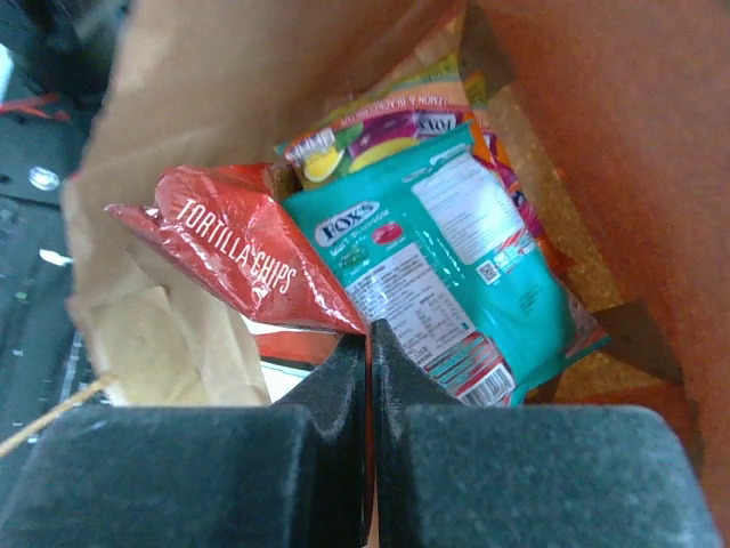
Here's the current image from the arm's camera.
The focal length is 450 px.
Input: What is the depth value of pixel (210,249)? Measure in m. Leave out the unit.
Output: 0.119
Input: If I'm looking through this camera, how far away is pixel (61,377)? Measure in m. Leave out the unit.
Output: 0.265
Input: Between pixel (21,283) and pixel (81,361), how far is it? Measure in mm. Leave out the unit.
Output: 58
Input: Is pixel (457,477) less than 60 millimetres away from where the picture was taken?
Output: Yes.
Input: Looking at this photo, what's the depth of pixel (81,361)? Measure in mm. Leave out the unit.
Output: 271
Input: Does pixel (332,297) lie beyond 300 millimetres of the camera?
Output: No.
